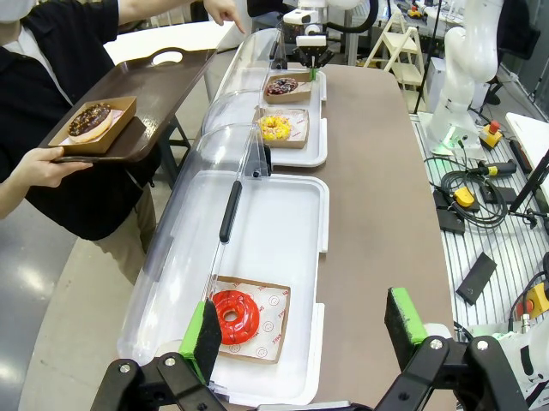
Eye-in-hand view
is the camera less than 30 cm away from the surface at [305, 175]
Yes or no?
No
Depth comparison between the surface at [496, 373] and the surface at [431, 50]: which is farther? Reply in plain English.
That's the surface at [431, 50].
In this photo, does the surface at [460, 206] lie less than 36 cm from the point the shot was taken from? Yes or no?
No
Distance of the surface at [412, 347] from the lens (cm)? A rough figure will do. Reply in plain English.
The surface at [412, 347] sits about 10 cm away.
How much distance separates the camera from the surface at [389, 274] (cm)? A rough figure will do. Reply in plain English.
Maybe 54 cm.
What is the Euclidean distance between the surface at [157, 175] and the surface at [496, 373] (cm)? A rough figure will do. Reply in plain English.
Straight line: 211 cm.
